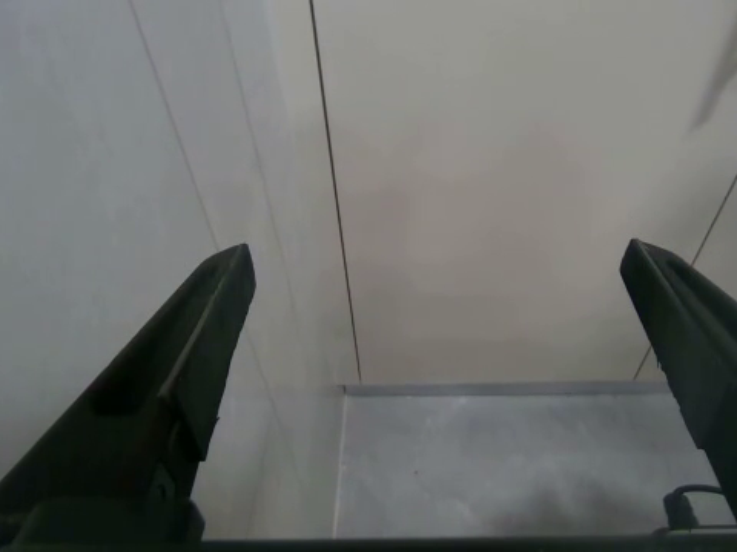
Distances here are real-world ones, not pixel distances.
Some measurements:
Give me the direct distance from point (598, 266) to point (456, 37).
0.326 m.
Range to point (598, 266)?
0.595 m.
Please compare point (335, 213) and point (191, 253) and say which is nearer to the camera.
Point (191, 253).
